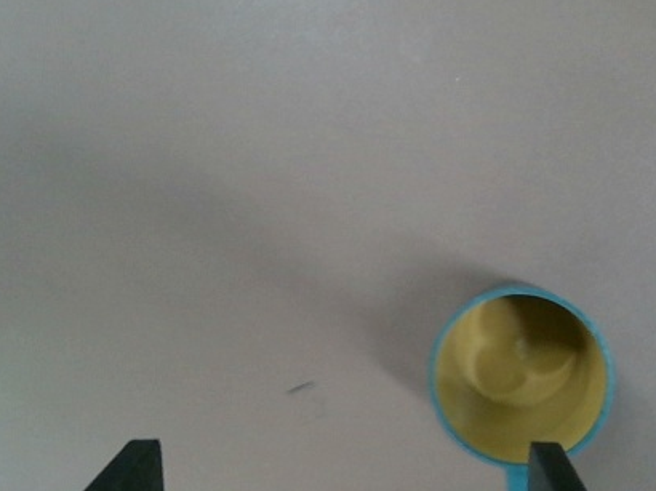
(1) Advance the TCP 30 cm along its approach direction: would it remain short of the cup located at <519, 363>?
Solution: no
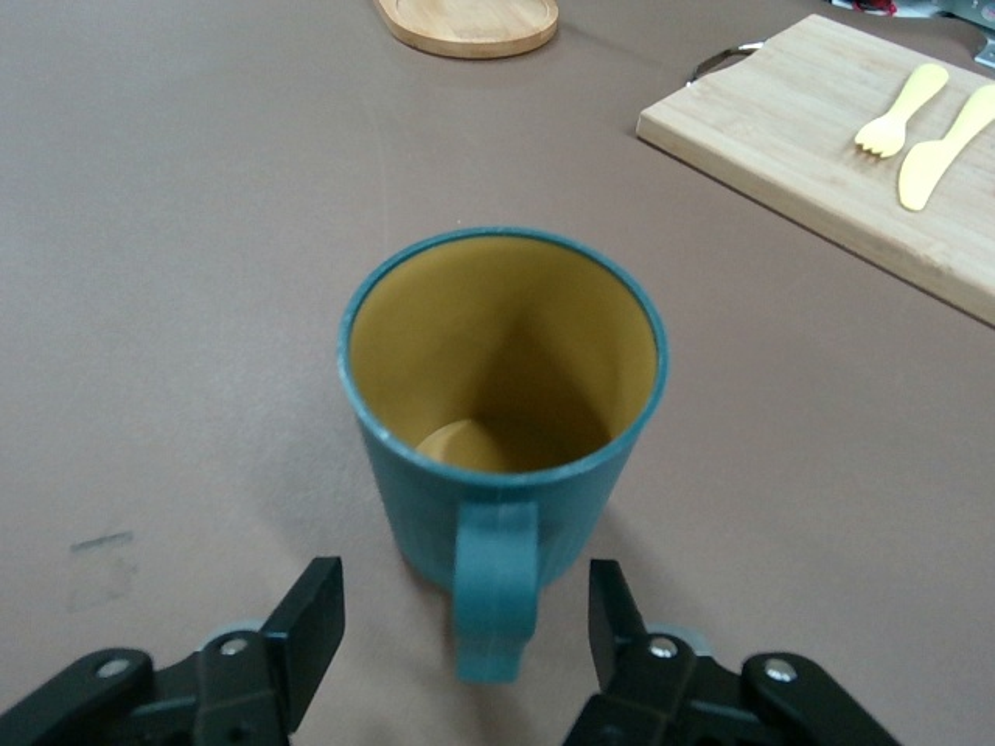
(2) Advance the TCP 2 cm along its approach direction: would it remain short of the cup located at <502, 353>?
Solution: yes
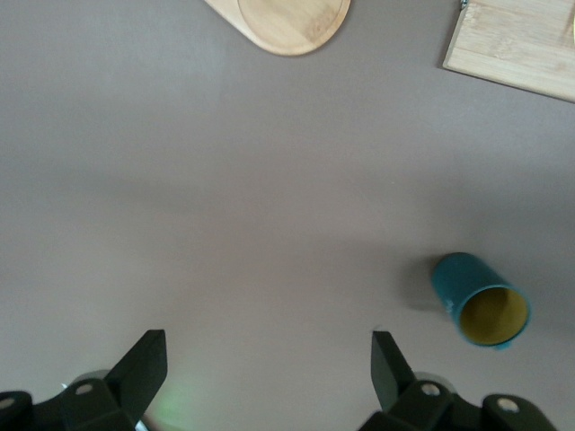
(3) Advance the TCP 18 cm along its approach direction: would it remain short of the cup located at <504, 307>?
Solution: yes
